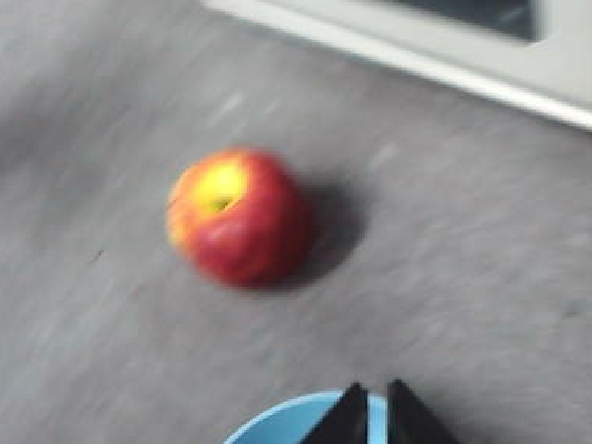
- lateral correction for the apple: left
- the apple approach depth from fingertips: 21.7 cm
